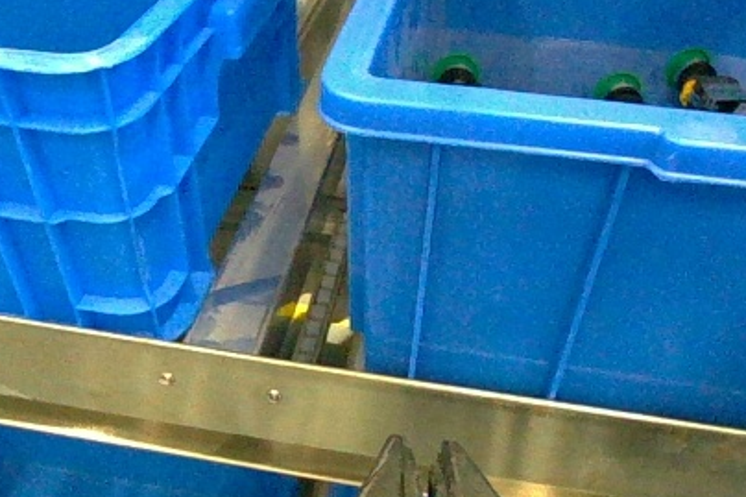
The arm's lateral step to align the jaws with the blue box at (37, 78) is 0.131 m to the left.
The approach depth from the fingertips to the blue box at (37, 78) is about 0.210 m.
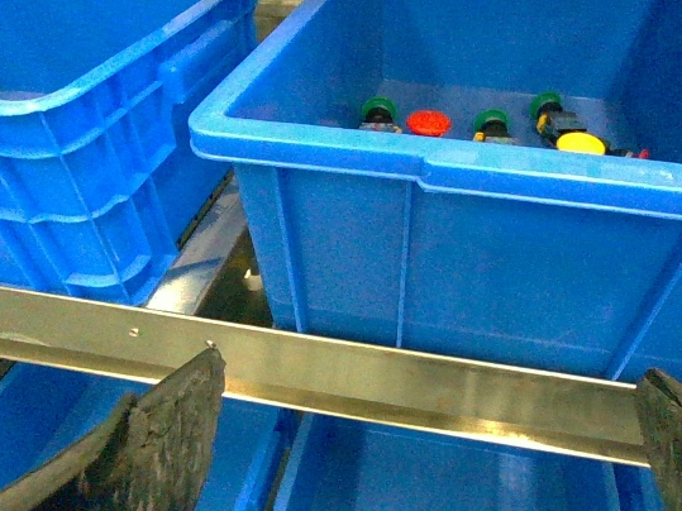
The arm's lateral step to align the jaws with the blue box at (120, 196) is 0.179 m to the left.
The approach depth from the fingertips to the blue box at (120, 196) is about 0.228 m.
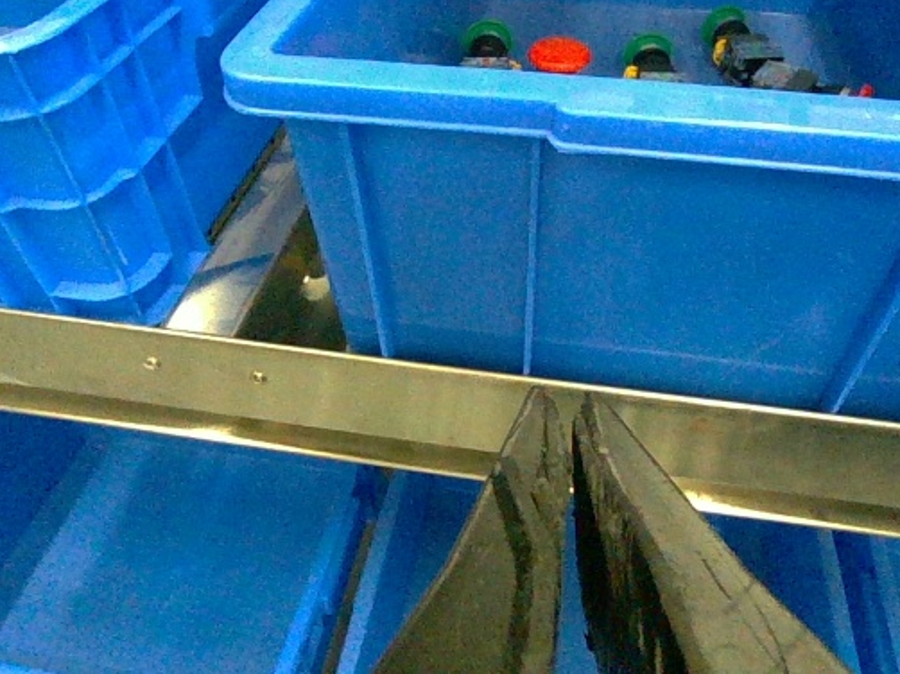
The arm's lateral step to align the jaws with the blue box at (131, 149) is 0.181 m to the left.
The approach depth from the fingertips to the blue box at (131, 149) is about 0.240 m.
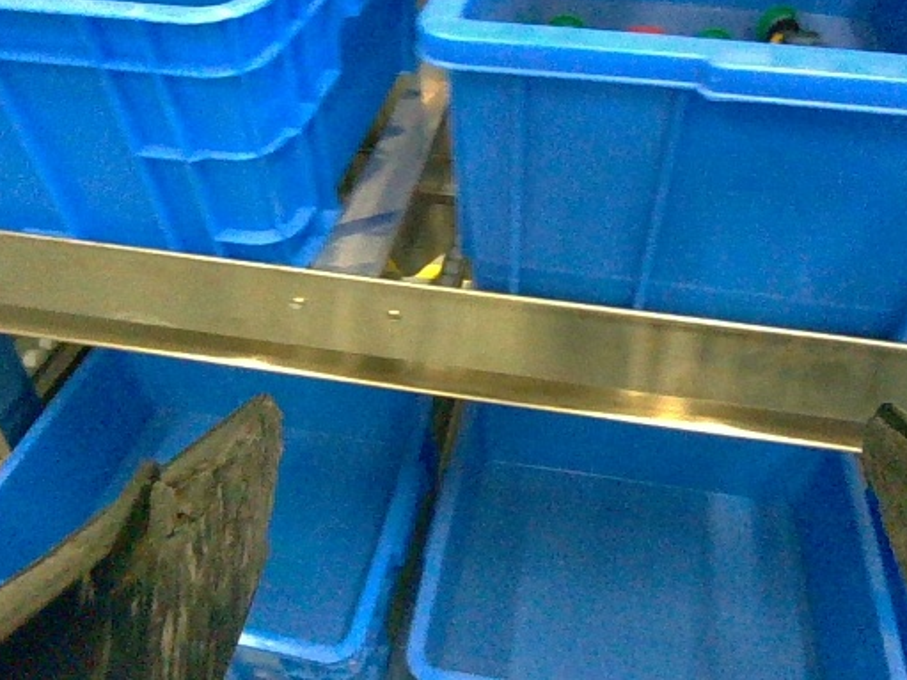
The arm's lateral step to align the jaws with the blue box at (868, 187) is 0.152 m to the right.
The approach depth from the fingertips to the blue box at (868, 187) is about 0.204 m.
